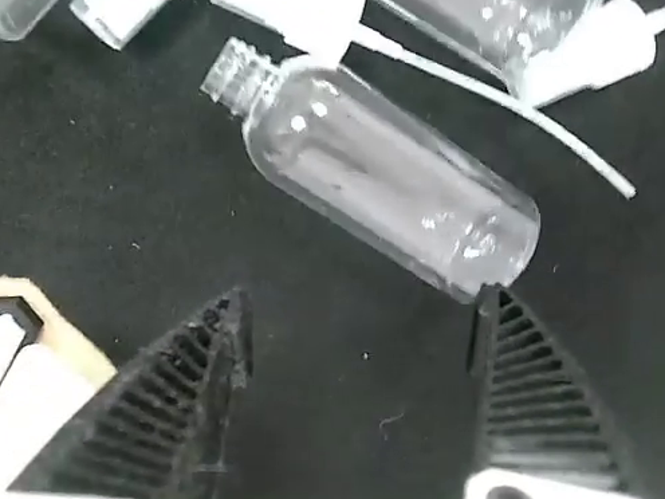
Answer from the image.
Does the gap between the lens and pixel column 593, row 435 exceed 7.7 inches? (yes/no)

no

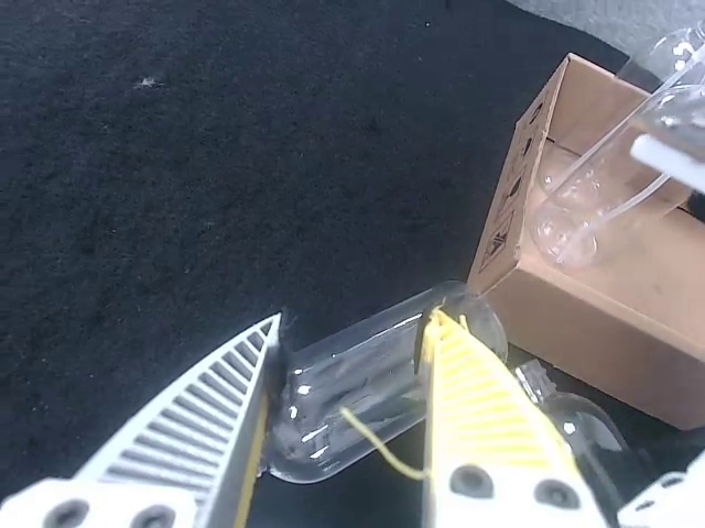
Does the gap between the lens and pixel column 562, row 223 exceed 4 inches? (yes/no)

yes

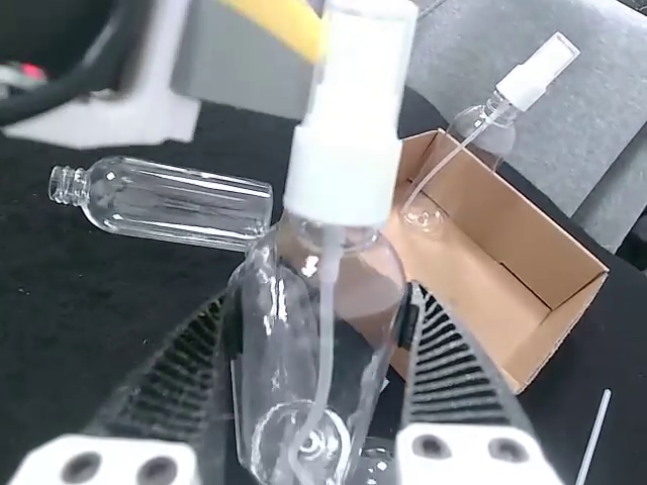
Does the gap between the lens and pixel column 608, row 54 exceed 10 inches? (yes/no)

yes

